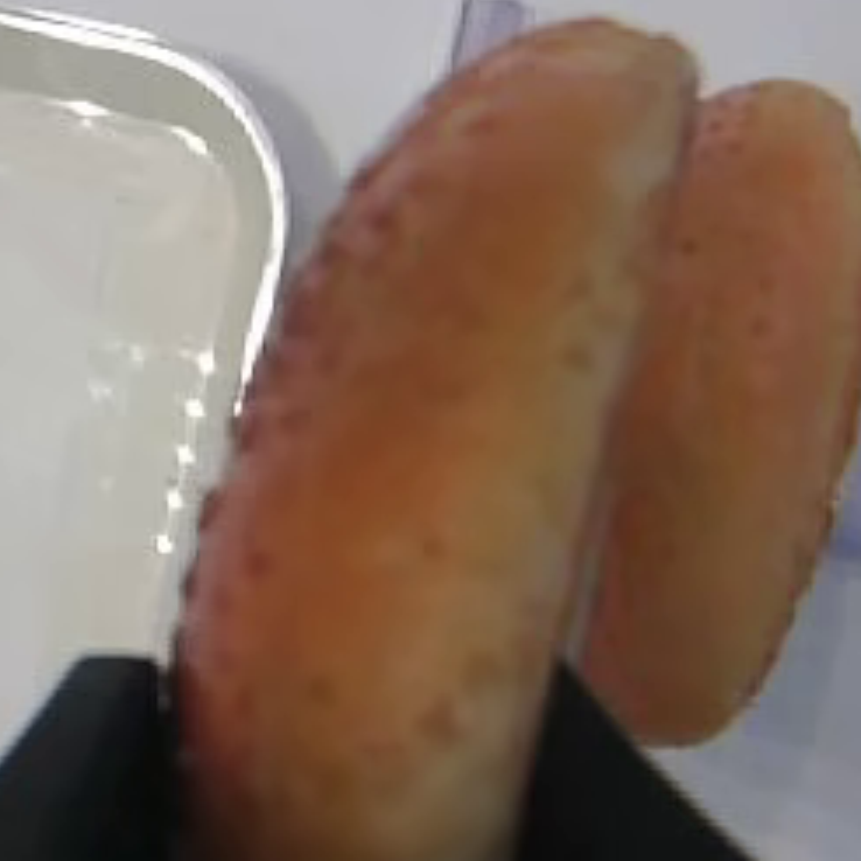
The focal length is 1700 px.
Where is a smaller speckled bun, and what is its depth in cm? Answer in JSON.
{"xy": [400, 516], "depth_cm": 9.8}
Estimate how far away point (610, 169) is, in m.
0.110
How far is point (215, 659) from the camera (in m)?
0.104
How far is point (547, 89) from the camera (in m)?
0.114
